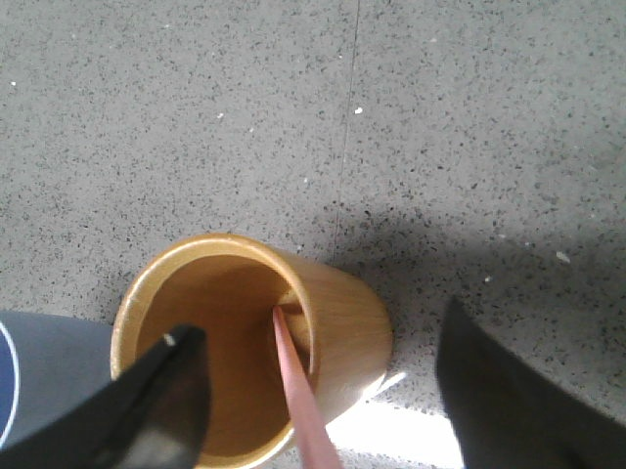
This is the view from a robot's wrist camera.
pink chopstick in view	yes
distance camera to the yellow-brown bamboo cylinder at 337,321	17.3 centimetres
